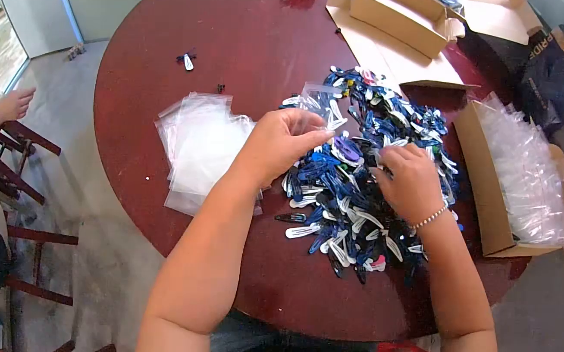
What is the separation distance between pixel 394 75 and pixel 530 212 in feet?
1.38

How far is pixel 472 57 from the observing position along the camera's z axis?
0.64m

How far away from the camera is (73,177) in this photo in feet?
3.72

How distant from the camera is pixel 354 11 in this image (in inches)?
23.53

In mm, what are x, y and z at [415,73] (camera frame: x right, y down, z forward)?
(321, -257, 559)

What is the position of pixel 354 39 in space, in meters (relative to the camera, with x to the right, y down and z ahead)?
(0.172, -0.343, 0.578)

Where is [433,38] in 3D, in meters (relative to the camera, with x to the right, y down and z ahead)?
(0.384, -0.369, 0.541)

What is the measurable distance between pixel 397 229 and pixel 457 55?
2.253ft

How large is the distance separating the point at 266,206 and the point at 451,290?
0.29m

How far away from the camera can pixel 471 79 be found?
62.7cm

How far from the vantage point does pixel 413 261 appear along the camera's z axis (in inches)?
14.42

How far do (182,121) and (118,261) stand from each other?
997mm

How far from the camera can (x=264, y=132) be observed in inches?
11.89

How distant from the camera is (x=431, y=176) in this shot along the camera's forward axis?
32.0 centimetres

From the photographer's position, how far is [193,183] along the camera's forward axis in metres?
0.37

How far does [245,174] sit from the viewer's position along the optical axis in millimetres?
289
